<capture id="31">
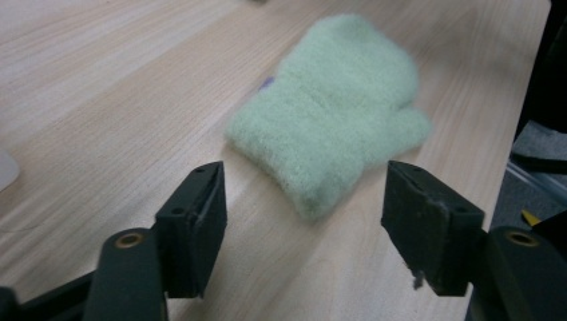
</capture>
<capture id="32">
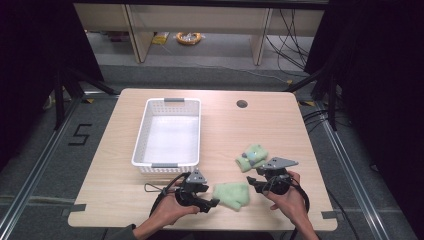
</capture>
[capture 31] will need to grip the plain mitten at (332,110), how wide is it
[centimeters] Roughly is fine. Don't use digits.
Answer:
Seven centimetres.
